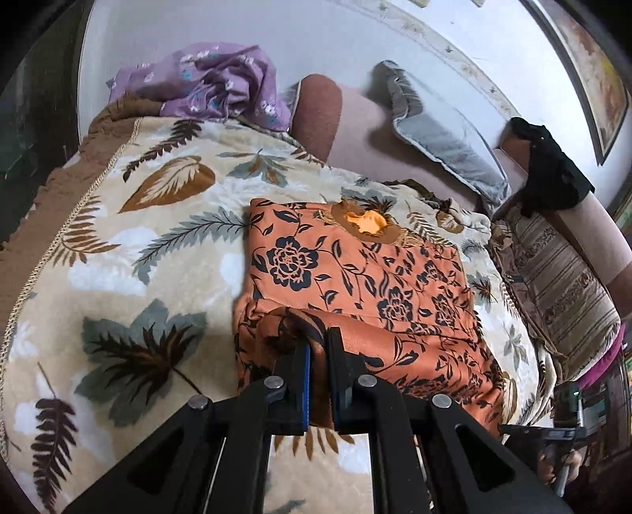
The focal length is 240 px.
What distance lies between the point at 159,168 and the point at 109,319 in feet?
0.896

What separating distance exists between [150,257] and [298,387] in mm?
271

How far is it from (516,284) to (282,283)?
0.824 meters

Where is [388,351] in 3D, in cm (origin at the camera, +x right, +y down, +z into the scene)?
(4.3, 4.6, 13.2)

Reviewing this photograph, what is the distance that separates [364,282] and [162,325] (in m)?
0.263

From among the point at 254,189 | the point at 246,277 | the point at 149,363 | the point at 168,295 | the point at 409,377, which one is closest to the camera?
the point at 409,377

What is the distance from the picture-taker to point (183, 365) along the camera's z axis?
19.3 centimetres

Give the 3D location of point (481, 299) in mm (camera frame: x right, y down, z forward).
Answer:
(425, 69, 510)

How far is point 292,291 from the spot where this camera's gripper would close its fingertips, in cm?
16.6

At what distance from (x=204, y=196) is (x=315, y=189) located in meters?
0.226

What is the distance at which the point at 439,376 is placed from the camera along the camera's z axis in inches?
5.71

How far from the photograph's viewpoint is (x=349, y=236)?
0.369 m

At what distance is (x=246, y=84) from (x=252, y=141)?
0.137 metres

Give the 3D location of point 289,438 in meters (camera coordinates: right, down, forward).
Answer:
(-0.025, 0.160, 0.192)

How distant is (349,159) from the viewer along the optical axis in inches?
22.92

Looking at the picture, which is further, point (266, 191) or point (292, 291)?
point (266, 191)

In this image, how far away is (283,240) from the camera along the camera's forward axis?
324mm

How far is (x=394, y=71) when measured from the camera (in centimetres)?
56.3

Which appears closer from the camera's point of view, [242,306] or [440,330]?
[242,306]

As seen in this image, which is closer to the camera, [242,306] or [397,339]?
[397,339]

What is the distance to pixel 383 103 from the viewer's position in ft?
2.289

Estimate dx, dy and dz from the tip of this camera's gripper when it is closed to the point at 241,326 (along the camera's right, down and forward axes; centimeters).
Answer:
(-7.6, 2.2, 11.0)

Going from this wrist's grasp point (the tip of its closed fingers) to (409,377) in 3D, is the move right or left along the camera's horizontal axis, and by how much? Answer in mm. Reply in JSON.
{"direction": "right", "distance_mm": 62}

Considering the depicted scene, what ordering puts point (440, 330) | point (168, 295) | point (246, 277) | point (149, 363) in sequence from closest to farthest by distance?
1. point (149, 363)
2. point (168, 295)
3. point (246, 277)
4. point (440, 330)

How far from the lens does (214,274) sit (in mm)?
270

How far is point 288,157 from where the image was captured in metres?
0.506

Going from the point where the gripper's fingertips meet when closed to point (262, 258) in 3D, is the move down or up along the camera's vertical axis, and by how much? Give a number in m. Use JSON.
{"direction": "up", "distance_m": 0.051}
